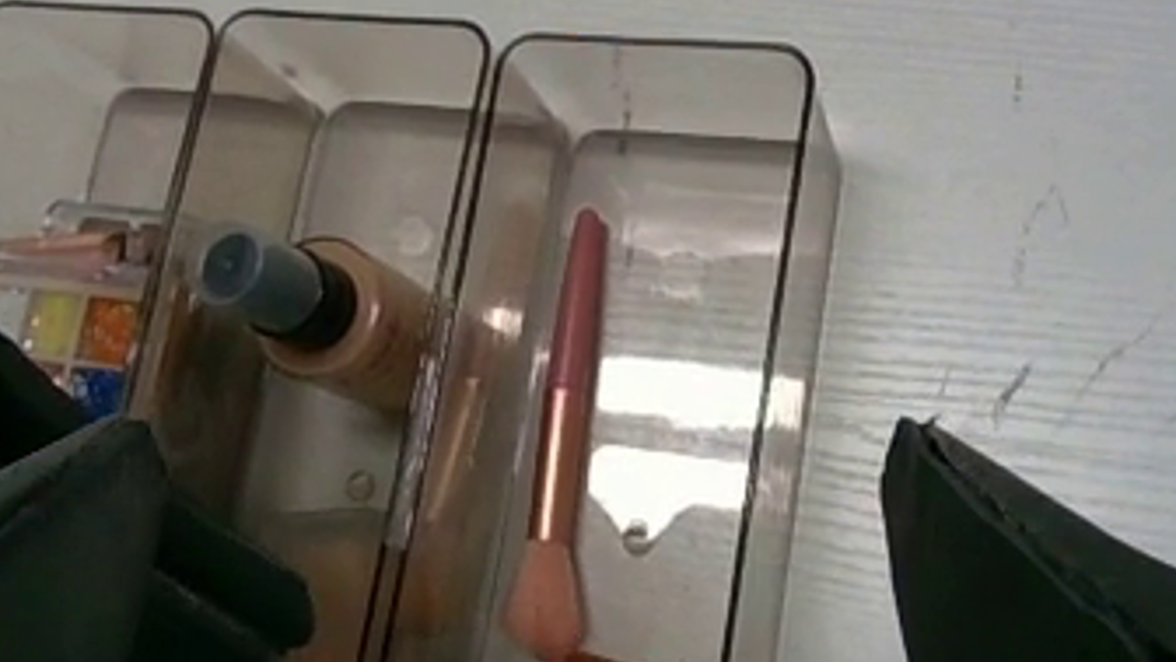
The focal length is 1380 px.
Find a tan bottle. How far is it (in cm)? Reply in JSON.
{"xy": [341, 320], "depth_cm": 32.7}
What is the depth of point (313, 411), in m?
0.388
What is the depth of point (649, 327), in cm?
36.7
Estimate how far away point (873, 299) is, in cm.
35.2
